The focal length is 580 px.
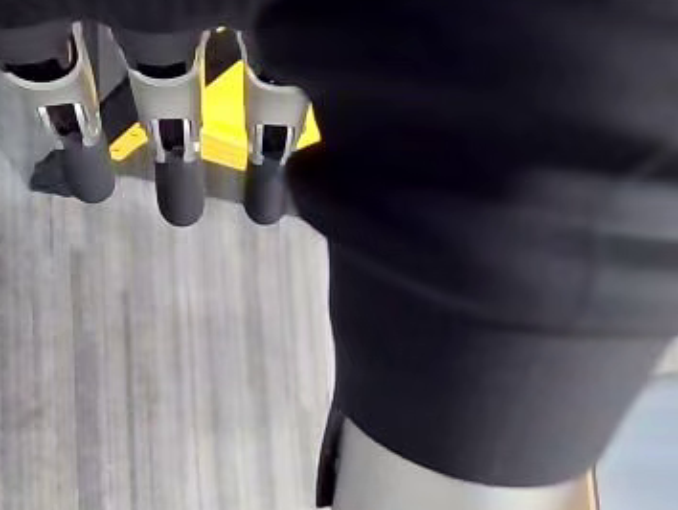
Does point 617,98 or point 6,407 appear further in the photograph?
point 6,407

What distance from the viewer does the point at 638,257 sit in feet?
0.190

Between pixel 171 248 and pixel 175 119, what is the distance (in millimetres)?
627

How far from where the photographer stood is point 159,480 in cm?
66.7

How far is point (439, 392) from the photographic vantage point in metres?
0.067

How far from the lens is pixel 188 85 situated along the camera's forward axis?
0.141 m

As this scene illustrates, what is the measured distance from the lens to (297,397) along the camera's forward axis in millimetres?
842

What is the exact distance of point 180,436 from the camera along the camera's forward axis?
2.288 feet

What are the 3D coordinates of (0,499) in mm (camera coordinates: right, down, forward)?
(-345, 248, 544)

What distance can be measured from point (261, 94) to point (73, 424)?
602 mm

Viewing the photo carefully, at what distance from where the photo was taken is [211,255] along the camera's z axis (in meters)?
0.792

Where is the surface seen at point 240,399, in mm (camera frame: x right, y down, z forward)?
(-138, 199, 770)

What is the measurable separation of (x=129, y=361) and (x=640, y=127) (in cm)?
70.0

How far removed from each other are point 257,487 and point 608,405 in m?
0.759

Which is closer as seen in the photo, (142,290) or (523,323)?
(523,323)

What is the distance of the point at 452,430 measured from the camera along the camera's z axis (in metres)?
0.069

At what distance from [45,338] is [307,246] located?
43.0 cm

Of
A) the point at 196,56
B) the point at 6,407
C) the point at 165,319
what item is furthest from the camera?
the point at 165,319

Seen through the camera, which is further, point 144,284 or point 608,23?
point 144,284

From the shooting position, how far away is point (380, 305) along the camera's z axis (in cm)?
6.6

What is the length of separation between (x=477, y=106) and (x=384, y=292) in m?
0.022

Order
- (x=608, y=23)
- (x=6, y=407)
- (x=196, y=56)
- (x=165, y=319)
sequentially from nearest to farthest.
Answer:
(x=608, y=23) → (x=196, y=56) → (x=6, y=407) → (x=165, y=319)

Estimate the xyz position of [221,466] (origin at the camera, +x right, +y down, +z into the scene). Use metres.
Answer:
(-0.157, 0.278, 0.727)
